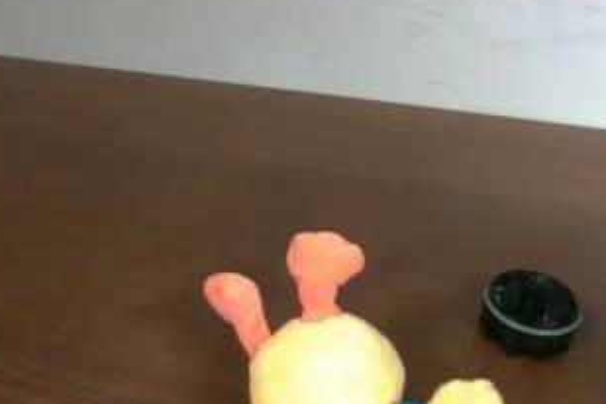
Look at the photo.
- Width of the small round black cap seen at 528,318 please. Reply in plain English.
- The true width of the small round black cap seen at 528,318 is 0.051 metres.
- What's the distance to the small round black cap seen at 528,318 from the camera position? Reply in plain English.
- The small round black cap seen at 528,318 has a depth from the camera of 0.352 metres.
